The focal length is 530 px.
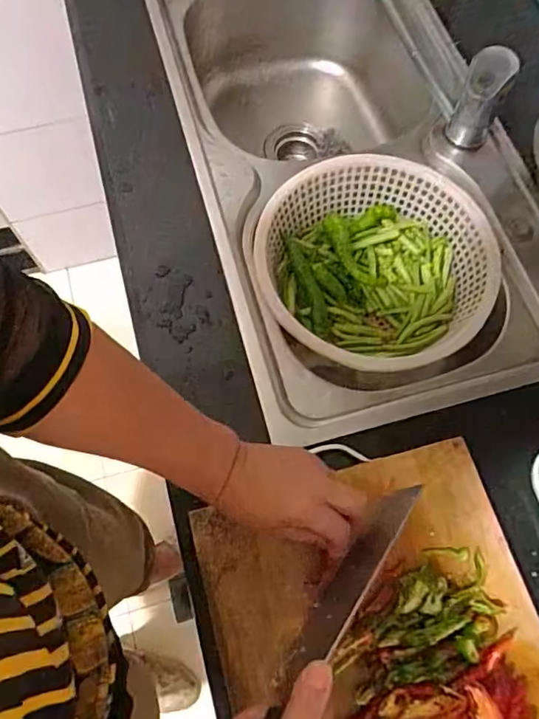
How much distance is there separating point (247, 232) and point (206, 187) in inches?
3.20

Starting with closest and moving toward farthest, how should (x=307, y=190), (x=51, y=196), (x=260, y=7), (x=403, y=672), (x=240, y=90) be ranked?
1. (x=403, y=672)
2. (x=307, y=190)
3. (x=260, y=7)
4. (x=240, y=90)
5. (x=51, y=196)

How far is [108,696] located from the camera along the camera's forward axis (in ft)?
1.21

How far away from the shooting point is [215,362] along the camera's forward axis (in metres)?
0.54

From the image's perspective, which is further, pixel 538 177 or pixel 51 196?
pixel 51 196

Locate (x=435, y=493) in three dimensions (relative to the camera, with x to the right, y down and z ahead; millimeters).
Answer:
(151, 121, 482)

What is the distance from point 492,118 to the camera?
2.037ft

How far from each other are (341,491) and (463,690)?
0.17 m

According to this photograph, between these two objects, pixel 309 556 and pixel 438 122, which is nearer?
pixel 309 556

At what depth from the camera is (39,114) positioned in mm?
1025

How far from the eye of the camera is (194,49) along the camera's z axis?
0.85 meters

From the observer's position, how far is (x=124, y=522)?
73.7 centimetres

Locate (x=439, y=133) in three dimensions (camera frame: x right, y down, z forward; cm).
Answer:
(22.0, -29.3, 68.8)

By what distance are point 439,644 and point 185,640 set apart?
826mm

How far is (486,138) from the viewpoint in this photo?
0.63 metres

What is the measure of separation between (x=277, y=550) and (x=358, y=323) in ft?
0.98

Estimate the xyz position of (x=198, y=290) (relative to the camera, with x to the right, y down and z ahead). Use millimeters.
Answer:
(-76, -74, 572)

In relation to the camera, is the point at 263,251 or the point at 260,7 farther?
the point at 260,7

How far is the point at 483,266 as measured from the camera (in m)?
0.61

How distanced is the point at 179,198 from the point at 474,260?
35.5cm

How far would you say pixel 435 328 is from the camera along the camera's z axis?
625mm

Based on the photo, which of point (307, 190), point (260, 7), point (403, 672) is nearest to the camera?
point (403, 672)

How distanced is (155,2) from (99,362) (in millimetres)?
662
